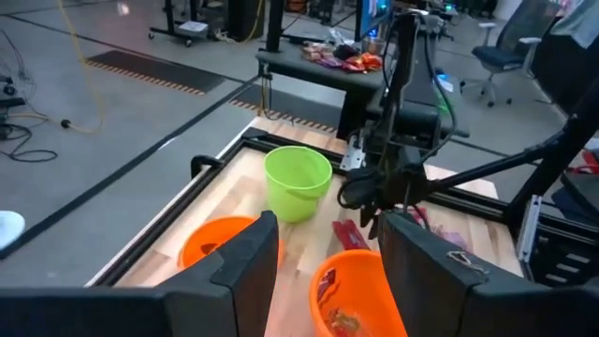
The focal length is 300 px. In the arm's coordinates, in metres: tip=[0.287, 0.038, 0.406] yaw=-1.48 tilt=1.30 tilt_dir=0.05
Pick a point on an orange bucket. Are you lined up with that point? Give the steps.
Orange bucket: pixel (221, 228)
Going straight down, the gripper lands: below the picture
Offset right in the picture ≈ -0.102 m
Offset up in the picture ≈ 0.279 m
Picture right, in the arm's axes = (cos(yaw), sin(yaw)) = (cos(-1.48), sin(-1.48)) = (0.091, -0.996)
Picture up, in the arm's axes = (-sin(yaw), cos(yaw)) = (0.996, 0.091)
Move = offset right × picture right + offset up × picture up = -0.102 × (0.091, -0.996) + 0.279 × (0.996, 0.091) = (0.269, 0.127) m
New position = tip + move = (0.287, 0.038) + (0.269, 0.127) = (0.556, 0.165) m
Length of the move = √(0.269² + 0.127²) = 0.297 m
Lined up (within 0.02 m)? 0.297 ≥ 0.02, so no
